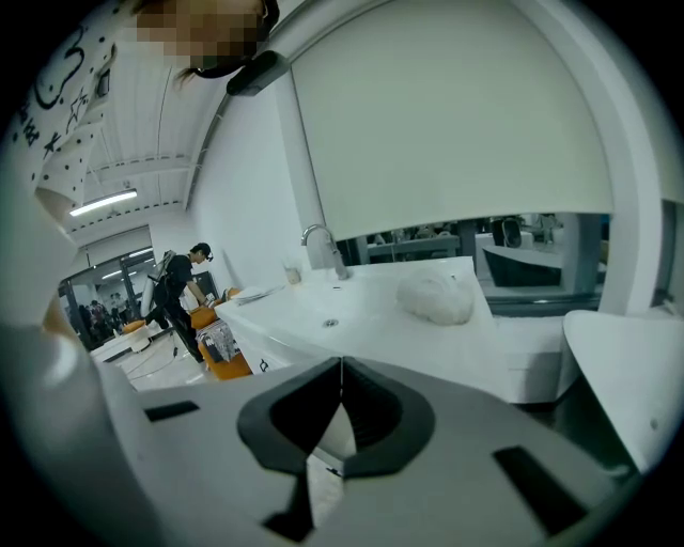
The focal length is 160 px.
With the spot at pixel (469,347) set to zero depth, the spot at pixel (299,186) sits at 66.0 centimetres.
From the camera's viewpoint, the farther of the spot at pixel (200,231) and the spot at pixel (211,223) is the spot at pixel (200,231).
Measured point to point, the spot at pixel (345,161) and the spot at pixel (299,186) are 29.3 centimetres apart.
By my estimate, the spot at pixel (451,316) is 24.6 centimetres from the camera.
The range from the camera to the spot at pixel (203,208) is 193.9 centimetres.
